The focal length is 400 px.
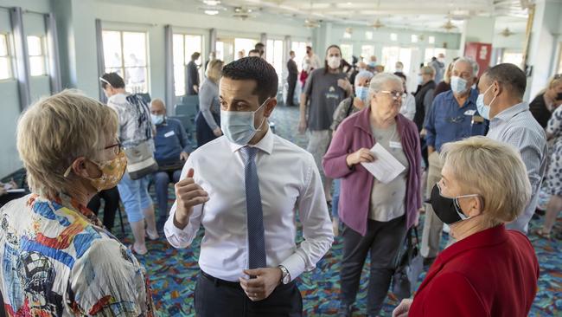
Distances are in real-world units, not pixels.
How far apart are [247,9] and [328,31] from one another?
8.21 meters

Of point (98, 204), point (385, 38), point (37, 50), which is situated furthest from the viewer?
point (385, 38)

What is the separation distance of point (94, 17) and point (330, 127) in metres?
6.08

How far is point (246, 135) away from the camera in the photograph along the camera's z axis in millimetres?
1589

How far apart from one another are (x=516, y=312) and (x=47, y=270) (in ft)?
4.40

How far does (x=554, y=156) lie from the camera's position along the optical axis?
4.57 m

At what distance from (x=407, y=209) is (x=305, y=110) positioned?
283cm

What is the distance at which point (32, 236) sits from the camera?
104 cm

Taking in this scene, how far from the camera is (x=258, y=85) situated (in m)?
1.55

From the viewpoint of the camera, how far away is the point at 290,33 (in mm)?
17469

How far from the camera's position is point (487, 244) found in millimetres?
1243

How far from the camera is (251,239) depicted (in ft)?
5.11

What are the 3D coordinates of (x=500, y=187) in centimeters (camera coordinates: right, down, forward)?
(68, 9, 126)

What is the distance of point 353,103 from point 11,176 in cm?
562

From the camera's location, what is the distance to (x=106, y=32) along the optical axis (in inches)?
355

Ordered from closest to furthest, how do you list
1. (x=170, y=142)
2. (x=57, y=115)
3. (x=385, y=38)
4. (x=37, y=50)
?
(x=57, y=115)
(x=170, y=142)
(x=37, y=50)
(x=385, y=38)

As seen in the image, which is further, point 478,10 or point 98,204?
point 478,10

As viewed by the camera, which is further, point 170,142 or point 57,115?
point 170,142

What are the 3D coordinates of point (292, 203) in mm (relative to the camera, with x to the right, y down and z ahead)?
(48, 183, 1657)

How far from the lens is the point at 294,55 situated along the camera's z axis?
14336 millimetres

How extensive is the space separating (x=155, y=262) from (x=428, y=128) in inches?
113

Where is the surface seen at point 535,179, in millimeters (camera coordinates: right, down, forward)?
(1433, 119, 2268)

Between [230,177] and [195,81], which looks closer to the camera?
[230,177]
